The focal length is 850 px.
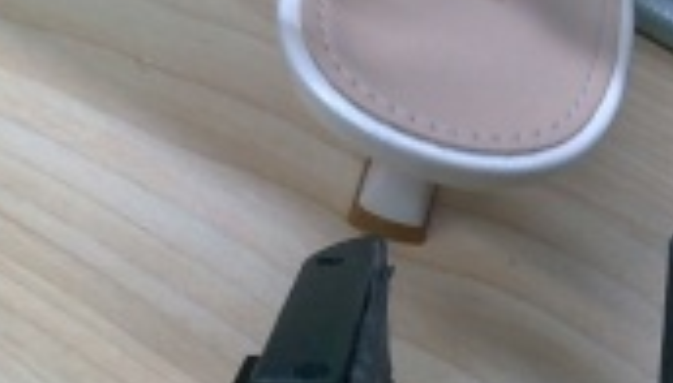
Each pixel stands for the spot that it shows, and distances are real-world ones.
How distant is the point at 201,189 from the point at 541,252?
72 millimetres

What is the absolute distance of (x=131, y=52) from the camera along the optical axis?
0.20m

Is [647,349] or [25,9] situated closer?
[647,349]

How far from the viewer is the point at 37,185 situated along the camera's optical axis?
0.605 feet

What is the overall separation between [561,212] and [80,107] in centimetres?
10.5

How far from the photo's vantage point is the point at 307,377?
0.243 feet

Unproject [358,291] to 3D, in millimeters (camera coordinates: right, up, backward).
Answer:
(3, -11, -90)

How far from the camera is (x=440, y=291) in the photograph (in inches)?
6.70

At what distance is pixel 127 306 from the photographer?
6.79 inches

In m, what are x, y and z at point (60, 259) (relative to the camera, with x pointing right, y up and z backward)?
(-0.054, -0.014, -0.177)

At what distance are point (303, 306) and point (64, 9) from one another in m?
0.14

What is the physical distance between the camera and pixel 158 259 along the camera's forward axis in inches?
6.94

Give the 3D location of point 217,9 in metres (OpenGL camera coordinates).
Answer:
(-0.026, 0.041, -0.202)

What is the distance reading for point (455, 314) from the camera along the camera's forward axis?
16.8cm

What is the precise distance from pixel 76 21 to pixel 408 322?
10.2cm

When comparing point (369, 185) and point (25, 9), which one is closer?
point (369, 185)

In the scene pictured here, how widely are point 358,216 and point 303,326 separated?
0.10 m

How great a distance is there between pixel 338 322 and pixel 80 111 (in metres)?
0.12

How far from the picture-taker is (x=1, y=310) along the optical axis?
6.82 inches

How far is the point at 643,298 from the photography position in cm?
16.7
